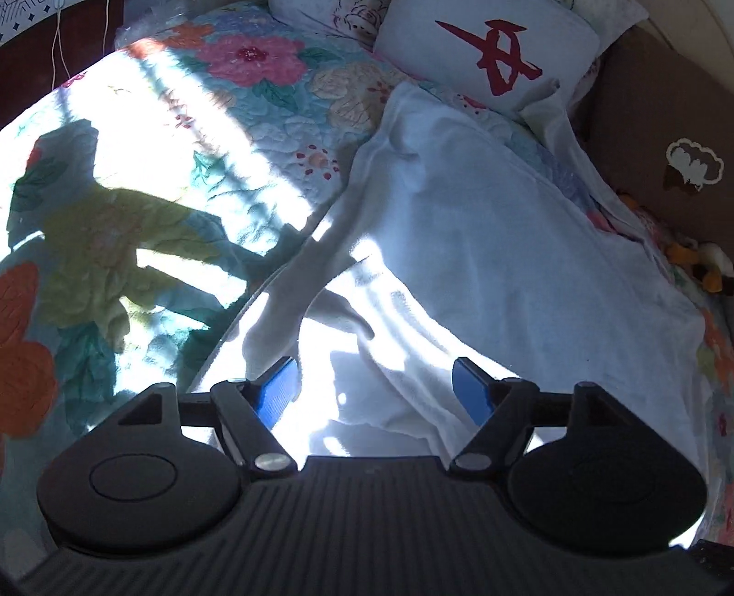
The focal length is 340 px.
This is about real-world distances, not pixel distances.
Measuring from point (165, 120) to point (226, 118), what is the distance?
64 millimetres

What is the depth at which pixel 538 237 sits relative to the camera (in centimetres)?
33.6

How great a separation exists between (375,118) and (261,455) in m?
0.383

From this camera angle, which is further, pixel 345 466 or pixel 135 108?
pixel 135 108

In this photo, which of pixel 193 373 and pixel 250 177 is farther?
pixel 250 177

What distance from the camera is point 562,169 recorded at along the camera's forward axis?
437mm

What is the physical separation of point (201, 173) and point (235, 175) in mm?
30

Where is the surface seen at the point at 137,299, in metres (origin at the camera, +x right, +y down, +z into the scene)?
(-0.150, 0.010, 0.183)

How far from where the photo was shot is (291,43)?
0.404m

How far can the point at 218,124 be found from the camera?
28.2 centimetres

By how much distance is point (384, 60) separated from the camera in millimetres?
437

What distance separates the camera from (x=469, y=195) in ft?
1.094

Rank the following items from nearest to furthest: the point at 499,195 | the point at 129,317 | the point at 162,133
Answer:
the point at 129,317, the point at 162,133, the point at 499,195

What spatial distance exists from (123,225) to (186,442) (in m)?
0.212

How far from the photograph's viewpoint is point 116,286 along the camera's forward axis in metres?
0.181

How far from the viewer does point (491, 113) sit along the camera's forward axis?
1.429ft

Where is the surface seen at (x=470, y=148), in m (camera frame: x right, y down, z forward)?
(0.116, -0.156, 0.364)
